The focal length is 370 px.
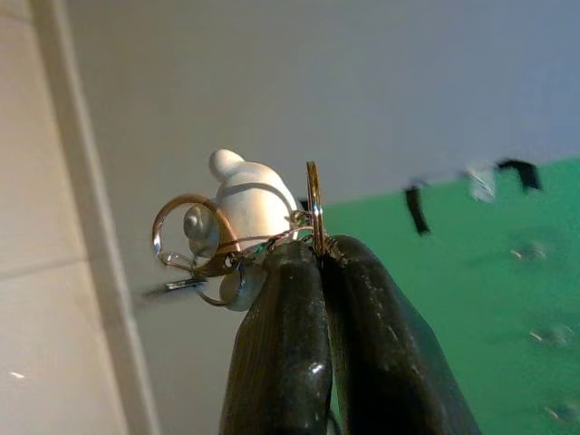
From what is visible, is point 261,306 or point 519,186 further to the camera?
point 519,186

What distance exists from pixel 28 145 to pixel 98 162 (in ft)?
0.435

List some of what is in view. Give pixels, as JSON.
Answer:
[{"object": "keys", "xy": [237, 233]}]

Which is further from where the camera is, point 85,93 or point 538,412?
point 85,93

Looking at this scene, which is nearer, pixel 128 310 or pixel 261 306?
pixel 261 306

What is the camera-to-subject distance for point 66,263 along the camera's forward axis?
76.5 cm

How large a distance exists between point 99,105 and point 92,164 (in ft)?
0.422

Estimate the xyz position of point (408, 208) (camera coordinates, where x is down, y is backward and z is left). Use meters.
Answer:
(-0.009, -0.444, -0.143)

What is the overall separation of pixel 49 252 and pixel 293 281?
0.846 m

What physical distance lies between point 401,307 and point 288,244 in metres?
0.033

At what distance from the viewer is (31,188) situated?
74.6cm

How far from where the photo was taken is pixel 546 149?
1.211 ft

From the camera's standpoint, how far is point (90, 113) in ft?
2.644

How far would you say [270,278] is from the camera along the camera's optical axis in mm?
72

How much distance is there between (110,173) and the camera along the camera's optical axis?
2.574ft

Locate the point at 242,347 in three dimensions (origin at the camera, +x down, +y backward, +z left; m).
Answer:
(0.022, -0.062, 0.008)

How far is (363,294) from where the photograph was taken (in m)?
0.066

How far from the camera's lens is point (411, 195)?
0.442m
